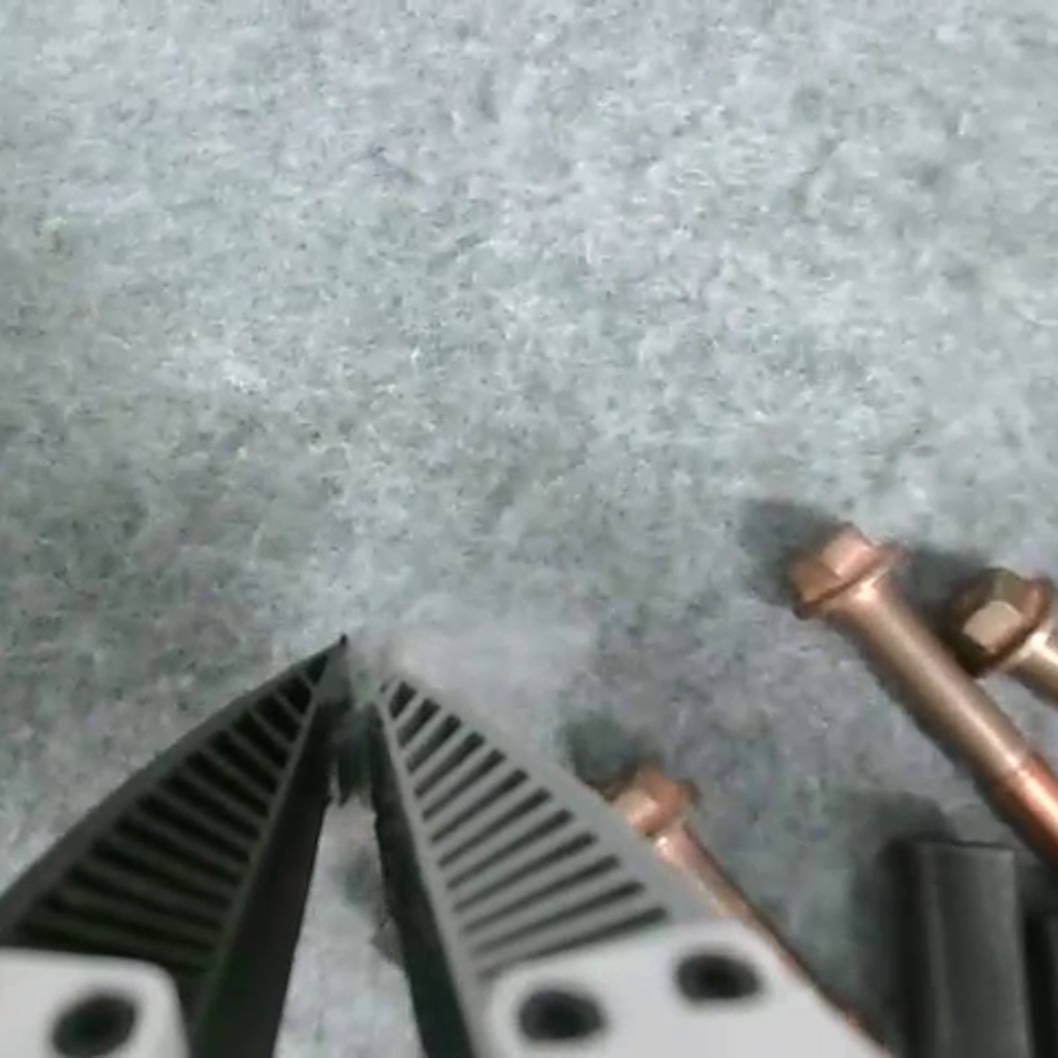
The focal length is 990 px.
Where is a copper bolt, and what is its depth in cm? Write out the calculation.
Location: (1003, 611)
Edges: (1018, 675), (1055, 590)
Size in the image = sqrt((1055 - 1018)^2 + (675 - 590)^2) = 93 px
Real size ≈ 1.5 cm
Depth = focal length * real size / size in the image = 990 * 1.5 / 93 = 16.0 cm
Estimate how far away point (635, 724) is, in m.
0.17
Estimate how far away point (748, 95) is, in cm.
20.8
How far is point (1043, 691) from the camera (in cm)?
16.8
